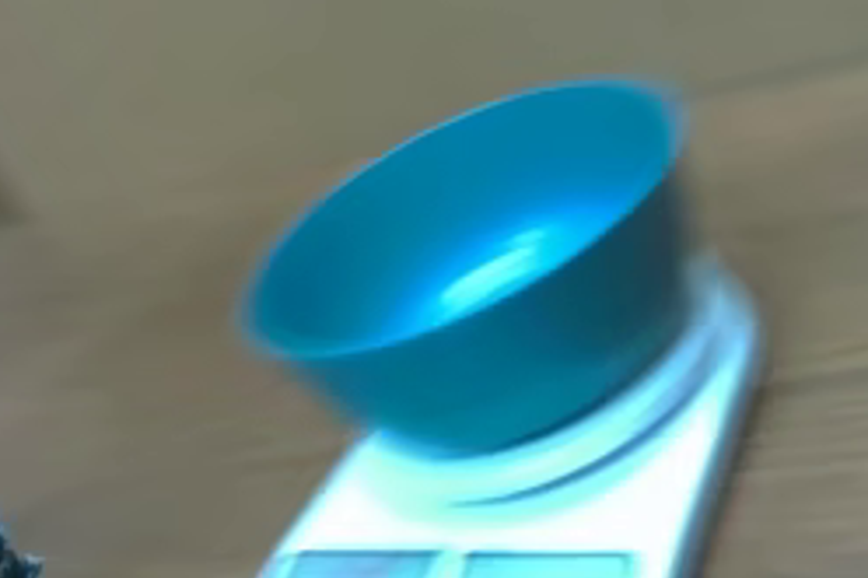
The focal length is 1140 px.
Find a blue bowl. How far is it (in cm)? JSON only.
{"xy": [484, 327], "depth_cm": 33.1}
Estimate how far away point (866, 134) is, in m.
0.557
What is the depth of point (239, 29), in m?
0.799
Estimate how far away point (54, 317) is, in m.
0.774
